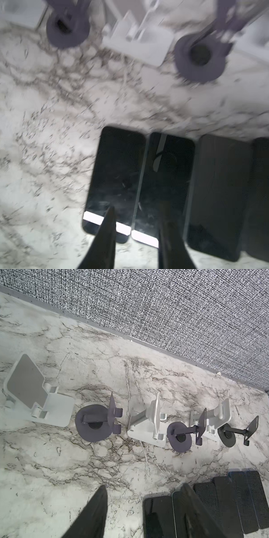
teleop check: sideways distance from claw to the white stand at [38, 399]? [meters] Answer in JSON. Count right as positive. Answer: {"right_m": -0.181}
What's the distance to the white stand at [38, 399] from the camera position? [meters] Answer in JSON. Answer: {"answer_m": 0.266}
